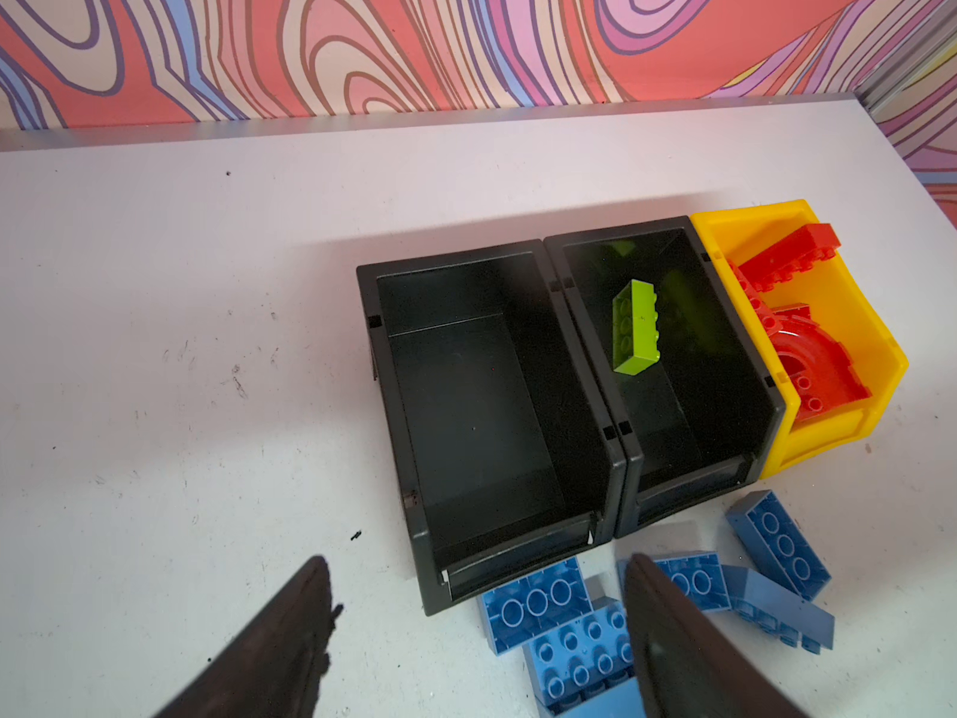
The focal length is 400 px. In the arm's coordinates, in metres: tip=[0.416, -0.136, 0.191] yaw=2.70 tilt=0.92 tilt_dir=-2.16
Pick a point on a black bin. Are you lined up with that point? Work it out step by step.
Black bin: at (504, 437)
Where the gripper would land if lowered vertically: (428, 568)
Error right in the image ≈ 0.055 m
Error up in the image ≈ 0.077 m
Image right, in the arm's axes = (cos(yaw), sin(yaw)) = (cos(2.70), sin(2.70)) = (-0.904, 0.427)
Image up, in the arm's axes = (-sin(yaw), cos(yaw)) = (-0.427, -0.904)
Move = error right · image right + error up · image up = 0.055 · (-0.904, 0.427) + 0.077 · (-0.427, -0.904) = (-0.083, -0.046) m
New position = tip + move = (0.416, -0.136) + (-0.083, -0.046) = (0.333, -0.182) m
Length of the move = √((-0.083)² + (-0.046)²) = 0.095 m
Lined up (within 0.02 m)? 0.095 ≥ 0.02, so no
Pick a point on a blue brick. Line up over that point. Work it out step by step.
Blue brick: at (771, 607)
Where the gripper would land if lowered vertically: (428, 568)
Error right in the image ≈ 0.221 m
Error up in the image ≈ -0.024 m
Image right, in the arm's axes = (cos(yaw), sin(yaw)) = (cos(2.70), sin(2.70)) = (-0.904, 0.427)
Image up, in the arm's axes = (-sin(yaw), cos(yaw)) = (-0.427, -0.904)
Move = error right · image right + error up · image up = 0.221 · (-0.904, 0.427) + (-0.024) · (-0.427, -0.904) = (-0.190, 0.116) m
New position = tip + move = (0.416, -0.136) + (-0.190, 0.116) = (0.226, -0.020) m
Length of the move = √((-0.190)² + 0.116²) = 0.223 m
Lined up before the move (within 0.02 m)? 0.223 ≥ 0.02, so no
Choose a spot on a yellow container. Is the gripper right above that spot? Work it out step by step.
Yellow container: at (735, 233)
Where the gripper would land if lowered vertically: (428, 568)
Error right in the image ≈ 0.233 m
Error up in the image ≈ 0.222 m
Image right, in the arm's axes = (cos(yaw), sin(yaw)) = (cos(2.70), sin(2.70)) = (-0.904, 0.427)
Image up, in the arm's axes = (-sin(yaw), cos(yaw)) = (-0.427, -0.904)
Move = error right · image right + error up · image up = 0.233 · (-0.904, 0.427) + 0.222 · (-0.427, -0.904) = (-0.305, -0.101) m
New position = tip + move = (0.416, -0.136) + (-0.305, -0.101) = (0.111, -0.237) m
Length of the move = √((-0.305)² + (-0.101)²) = 0.321 m
Lined up (within 0.02 m)? 0.321 ≥ 0.02, so no
